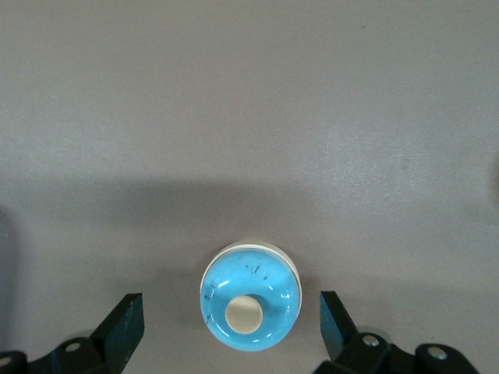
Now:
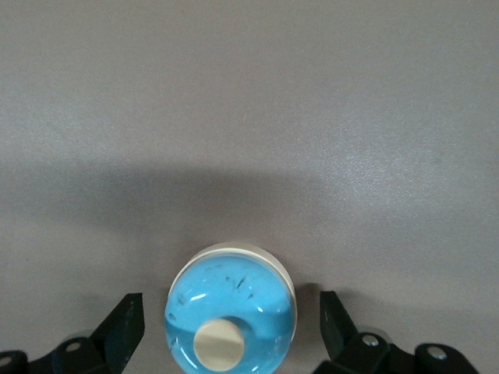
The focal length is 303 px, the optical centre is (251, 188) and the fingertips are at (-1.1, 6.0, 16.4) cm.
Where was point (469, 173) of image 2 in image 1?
[430, 175]
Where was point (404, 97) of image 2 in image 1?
[375, 117]
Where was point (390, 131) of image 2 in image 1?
[366, 146]
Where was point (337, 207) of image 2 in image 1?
[328, 208]
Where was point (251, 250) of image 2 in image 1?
[263, 245]
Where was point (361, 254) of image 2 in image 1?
[349, 244]
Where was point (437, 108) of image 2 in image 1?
[402, 126]
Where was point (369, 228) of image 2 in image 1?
[354, 223]
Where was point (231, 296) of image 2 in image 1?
[250, 279]
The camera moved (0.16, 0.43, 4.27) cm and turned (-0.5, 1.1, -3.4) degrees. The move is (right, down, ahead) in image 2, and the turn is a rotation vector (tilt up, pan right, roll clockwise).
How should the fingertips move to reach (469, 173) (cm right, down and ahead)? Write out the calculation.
In image 1: (430, 175)
Lens distortion: small
Corrected for the turn = (430, 175) rotated by (0.5, -1.1, 3.4) degrees = (423, 183)
Shift in x = 423 − 469 = -46 px
Pixels from centre = 423 − 251 = 172 px
Depth = (focal length × move right − pixels from centre × move ahead) / shift = (303 × 0.16 − 172 × 4.27) / (-46) = (48.48 − 734.44) / (-46) = -685.96 / (-46) = 14.9 cm
Right of the camera ≈ 10.9 cm
Down from the camera ≈ -0.7 cm
Offset = (right, down, depth) − fingertips = (10.9, -0.7, 14.9) − (-1.1, 6.0, 16.4) = (12.0, -6.7, -1.5) cm
Would the fingertips close on that exact spot? no
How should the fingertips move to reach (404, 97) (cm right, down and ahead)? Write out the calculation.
In image 1: (375, 117)
Lens distortion: small
Corrected for the turn = (375, 117) rotated by (0.5, -1.1, 3.4) degrees = (373, 122)
Shift in x = 373 − 404 = -31 px
Pixels from centre = 373 − 251 = 122 px
Depth = (focal length × move right − pixels from centre × move ahead) / shift = (303 × 0.16 − 122 × 4.27) / (-31) = (48.48 − 520.94) / (-31) = -472.46 / (-31) = 15.2 cm
Right of the camera = (x − centre x) × depth / focal length = (404 − 251) × 15.2 / 303 = 7.7 cm
Down from the camera = (y − centre y) × depth / focal length = (97 − 188) × 15.2 / 303 = -4.6 cm
Offset = (right, down, depth) − fingertips = (7.7, -4.6, 15.2) − (-1.1, 6.0, 16.4) = (8.8, -10.6, -1.2) cm
Would the fingertips close on that exact spot? no
